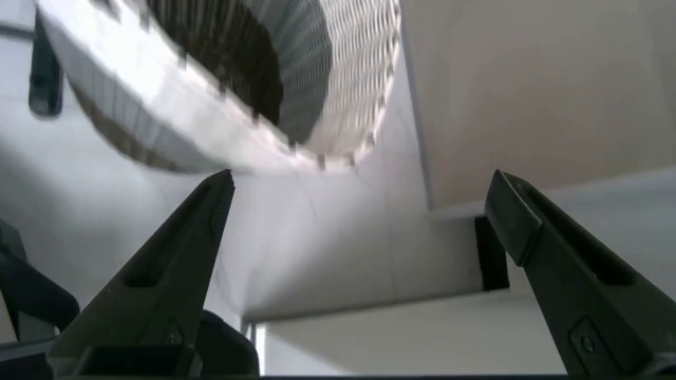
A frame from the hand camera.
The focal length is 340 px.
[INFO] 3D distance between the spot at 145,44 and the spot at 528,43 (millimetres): 839
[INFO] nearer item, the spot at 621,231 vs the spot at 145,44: spot at 145,44
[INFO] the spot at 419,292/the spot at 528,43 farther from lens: spot at 419,292
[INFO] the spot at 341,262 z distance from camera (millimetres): 825
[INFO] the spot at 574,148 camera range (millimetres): 718
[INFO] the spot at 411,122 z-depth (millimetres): 1024
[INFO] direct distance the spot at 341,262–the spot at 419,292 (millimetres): 265
